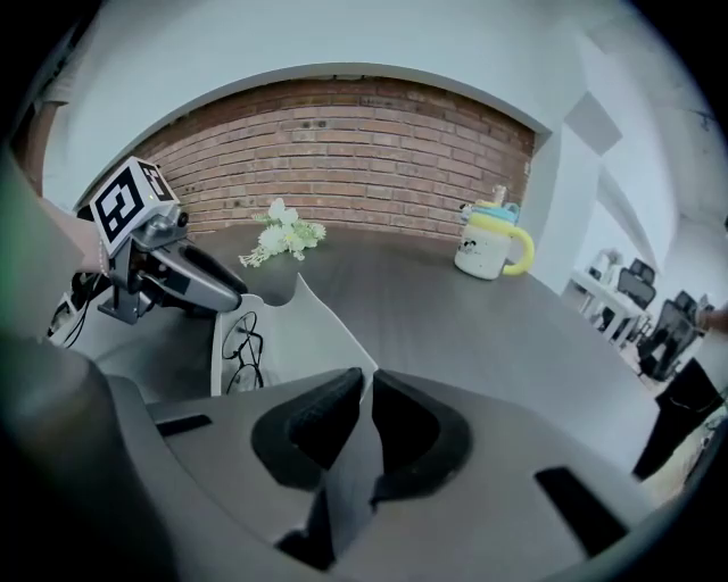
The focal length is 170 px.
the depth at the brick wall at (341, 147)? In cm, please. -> 61.9cm
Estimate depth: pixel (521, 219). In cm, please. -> 70.5cm
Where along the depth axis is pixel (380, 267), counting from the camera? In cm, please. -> 35.1cm
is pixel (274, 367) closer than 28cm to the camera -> yes
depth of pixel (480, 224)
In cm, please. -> 31.9cm
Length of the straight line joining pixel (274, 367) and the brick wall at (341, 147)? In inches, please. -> 32.8in
